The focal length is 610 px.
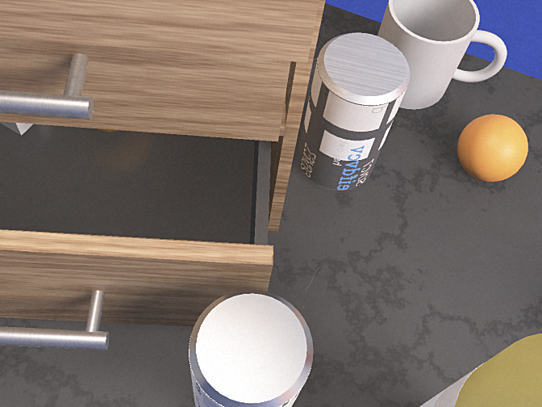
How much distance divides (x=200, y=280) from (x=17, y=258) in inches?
4.00

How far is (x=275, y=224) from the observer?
481 mm

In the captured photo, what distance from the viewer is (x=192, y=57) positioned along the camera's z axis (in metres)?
0.303

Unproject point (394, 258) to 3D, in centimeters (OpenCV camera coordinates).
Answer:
(9.9, 4.4, 48.8)

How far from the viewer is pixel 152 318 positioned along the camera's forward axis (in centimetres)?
42.4

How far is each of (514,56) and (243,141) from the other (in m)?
1.392

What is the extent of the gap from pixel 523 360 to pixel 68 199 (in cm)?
35.3

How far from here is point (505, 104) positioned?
1.894 feet

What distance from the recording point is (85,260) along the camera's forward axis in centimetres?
34.0

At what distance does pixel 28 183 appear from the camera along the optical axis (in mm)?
482

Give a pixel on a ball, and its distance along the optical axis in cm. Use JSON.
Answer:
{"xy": [492, 148], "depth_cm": 48.8}

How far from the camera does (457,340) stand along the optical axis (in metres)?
0.459

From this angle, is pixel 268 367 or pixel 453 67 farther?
pixel 453 67

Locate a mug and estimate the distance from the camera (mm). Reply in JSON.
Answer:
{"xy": [433, 55], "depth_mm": 503}

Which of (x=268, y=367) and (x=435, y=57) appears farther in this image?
(x=435, y=57)

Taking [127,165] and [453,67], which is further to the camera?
[453,67]

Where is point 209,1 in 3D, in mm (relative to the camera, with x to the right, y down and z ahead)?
(-20, -66, 200)

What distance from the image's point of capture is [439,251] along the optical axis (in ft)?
1.624

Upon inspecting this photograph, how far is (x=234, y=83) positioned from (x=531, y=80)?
15.51 inches

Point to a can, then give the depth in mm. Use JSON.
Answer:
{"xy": [249, 351], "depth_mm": 319}
